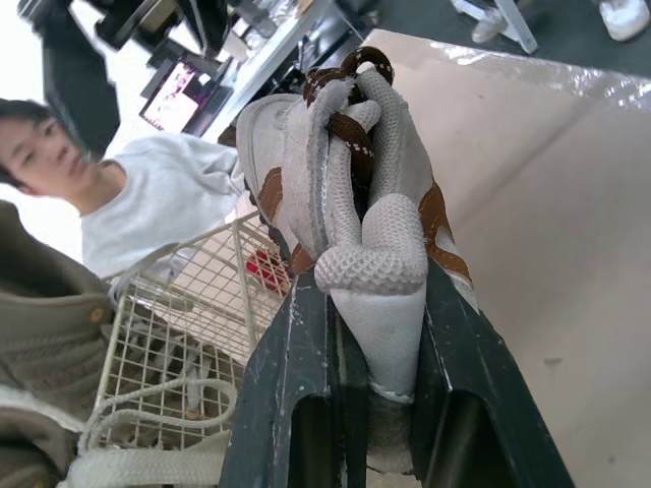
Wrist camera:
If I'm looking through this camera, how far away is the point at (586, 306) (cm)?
22.2 cm
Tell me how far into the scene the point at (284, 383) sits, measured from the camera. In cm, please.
5.6 cm
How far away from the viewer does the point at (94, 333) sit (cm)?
22.4 cm
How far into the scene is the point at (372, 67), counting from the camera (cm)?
10.4 cm
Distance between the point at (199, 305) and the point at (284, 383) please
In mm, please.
269 mm
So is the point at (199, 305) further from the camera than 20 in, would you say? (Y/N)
N
